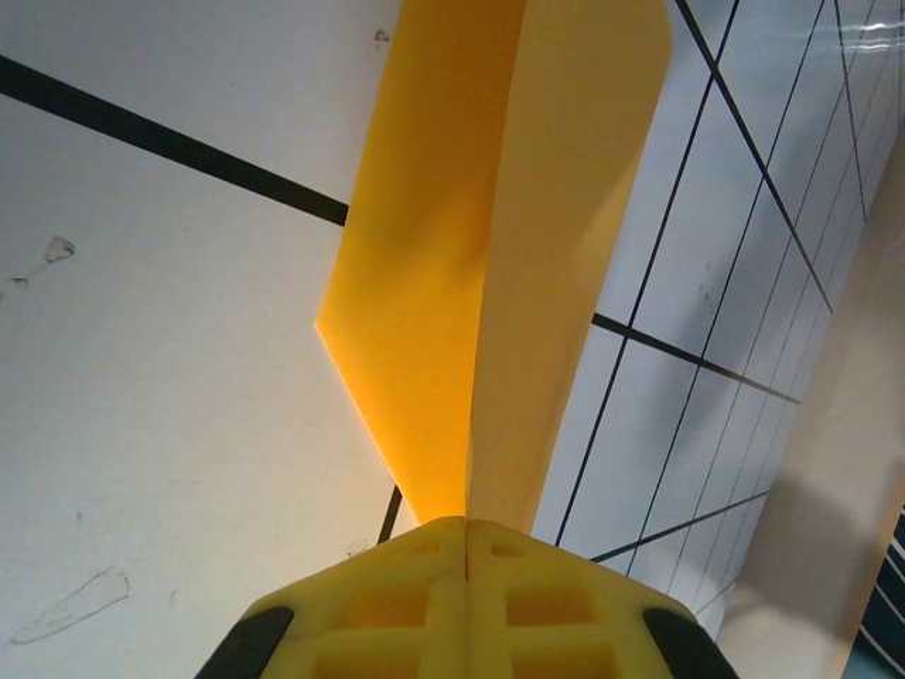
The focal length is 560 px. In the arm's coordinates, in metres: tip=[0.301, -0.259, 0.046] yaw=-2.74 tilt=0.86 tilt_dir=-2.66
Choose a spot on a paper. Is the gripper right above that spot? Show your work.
Paper: at (494, 212)
Going straight down, the gripper lands at: (327, 464)
Error right in the picture ≈ 0.043 m
Error up in the picture ≈ 0.046 m
Picture right, in the arm's axes = (cos(yaw), sin(yaw)) = (cos(-2.74), sin(-2.74)) = (-0.920, -0.391)
Picture up, in the arm's axes = (-sin(yaw), cos(yaw)) = (0.391, -0.920)
Move = error right × picture right + error up × picture up = 0.043 × (-0.920, -0.391) + 0.046 × (0.391, -0.920) = (-0.022, -0.059) m
Goal = tip + move = (0.301, -0.259) + (-0.022, -0.059) = (0.279, -0.318) m
Distance to move = √((-0.022)² + (-0.059)²) = 0.063 m
Lined up (within 0.02 m)? 0.063 ≥ 0.02, so no
